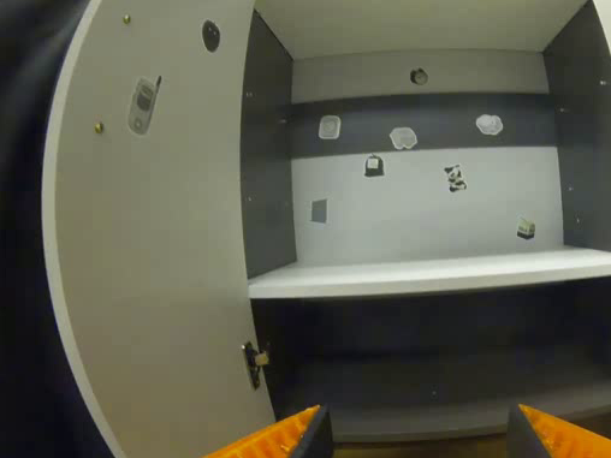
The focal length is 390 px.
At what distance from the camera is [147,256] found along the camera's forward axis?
259mm

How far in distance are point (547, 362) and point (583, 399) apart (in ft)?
0.413

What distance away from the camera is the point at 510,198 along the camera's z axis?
1.927 ft

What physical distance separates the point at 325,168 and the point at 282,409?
443 mm

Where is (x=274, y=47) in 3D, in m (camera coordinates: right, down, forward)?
(-0.072, -0.345, 0.589)

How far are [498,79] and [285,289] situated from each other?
0.562 m

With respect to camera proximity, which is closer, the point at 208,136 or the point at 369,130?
the point at 208,136

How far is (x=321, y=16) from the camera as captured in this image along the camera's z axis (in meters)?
0.524

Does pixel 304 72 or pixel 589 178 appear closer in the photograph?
pixel 589 178

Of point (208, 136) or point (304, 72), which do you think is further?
point (304, 72)

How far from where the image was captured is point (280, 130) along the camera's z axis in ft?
2.050

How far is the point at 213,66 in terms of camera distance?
1.170 ft

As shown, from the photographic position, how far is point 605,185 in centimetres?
40.1

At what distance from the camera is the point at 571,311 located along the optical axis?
1.662 feet

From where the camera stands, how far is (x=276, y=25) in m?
0.553

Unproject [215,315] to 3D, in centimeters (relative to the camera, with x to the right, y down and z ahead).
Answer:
(-8.6, 8.8, 34.3)

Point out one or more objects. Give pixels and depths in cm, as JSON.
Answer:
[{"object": "cabinet", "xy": [432, 275], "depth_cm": 38.8}]

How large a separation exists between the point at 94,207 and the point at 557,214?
2.193 feet
